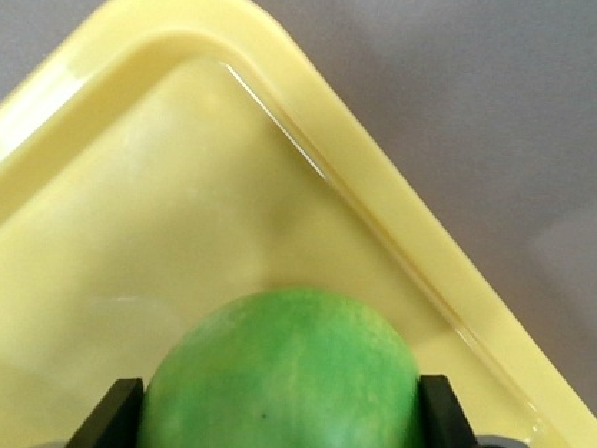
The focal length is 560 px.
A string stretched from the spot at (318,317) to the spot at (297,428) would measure 3 cm.
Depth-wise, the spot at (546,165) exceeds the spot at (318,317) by 4 cm.
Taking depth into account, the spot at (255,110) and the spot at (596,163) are 12 cm apart.
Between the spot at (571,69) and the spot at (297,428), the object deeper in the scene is the spot at (571,69).
